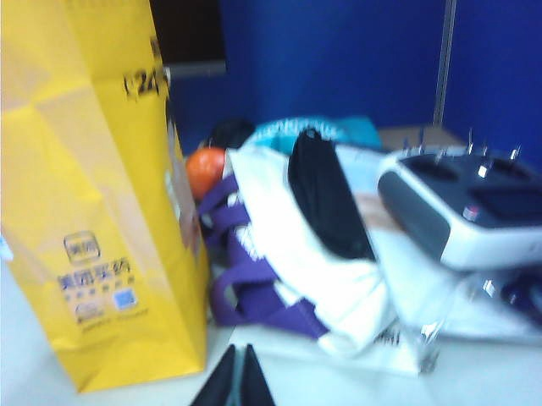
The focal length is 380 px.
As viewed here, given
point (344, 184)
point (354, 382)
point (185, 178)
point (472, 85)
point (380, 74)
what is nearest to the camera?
point (354, 382)

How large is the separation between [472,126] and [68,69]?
1.999 feet

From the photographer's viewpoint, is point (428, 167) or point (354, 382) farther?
point (428, 167)

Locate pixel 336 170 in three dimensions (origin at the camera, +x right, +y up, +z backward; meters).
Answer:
(0.070, 0.036, -0.440)

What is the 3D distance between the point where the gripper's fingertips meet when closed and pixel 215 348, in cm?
24.0

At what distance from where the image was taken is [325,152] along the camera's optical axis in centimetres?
47.3

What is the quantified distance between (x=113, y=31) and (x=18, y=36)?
4.5 centimetres

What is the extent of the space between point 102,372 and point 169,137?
178 mm

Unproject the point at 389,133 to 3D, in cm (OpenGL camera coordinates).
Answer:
(21.0, 12.6, -71.0)

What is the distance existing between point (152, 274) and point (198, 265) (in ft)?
0.251

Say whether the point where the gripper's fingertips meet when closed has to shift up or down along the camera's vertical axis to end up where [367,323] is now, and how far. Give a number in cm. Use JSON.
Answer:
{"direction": "down", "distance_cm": 5.2}

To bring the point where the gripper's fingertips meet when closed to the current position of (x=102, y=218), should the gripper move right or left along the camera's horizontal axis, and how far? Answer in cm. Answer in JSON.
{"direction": "left", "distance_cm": 9.3}

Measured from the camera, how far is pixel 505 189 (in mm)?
299

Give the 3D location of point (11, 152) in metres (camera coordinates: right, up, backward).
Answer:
(-0.141, 0.026, -0.206)

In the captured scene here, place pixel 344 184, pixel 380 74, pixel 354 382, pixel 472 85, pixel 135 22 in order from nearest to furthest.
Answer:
pixel 135 22
pixel 354 382
pixel 344 184
pixel 472 85
pixel 380 74

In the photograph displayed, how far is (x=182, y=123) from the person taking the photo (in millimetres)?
717

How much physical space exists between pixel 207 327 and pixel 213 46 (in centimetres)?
39.2

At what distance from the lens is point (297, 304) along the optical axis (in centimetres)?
29.6

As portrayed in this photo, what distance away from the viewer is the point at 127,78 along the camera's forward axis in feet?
0.719

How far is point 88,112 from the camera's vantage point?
20.2 cm

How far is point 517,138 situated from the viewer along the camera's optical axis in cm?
52.5

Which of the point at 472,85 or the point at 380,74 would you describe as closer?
the point at 472,85

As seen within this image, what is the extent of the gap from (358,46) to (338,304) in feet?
1.678

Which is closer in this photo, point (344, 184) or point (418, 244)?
point (418, 244)

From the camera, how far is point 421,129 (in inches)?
28.28

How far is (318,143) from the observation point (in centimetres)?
49.1

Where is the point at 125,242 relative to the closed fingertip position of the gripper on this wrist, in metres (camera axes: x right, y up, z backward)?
(-0.083, 0.012, -0.141)
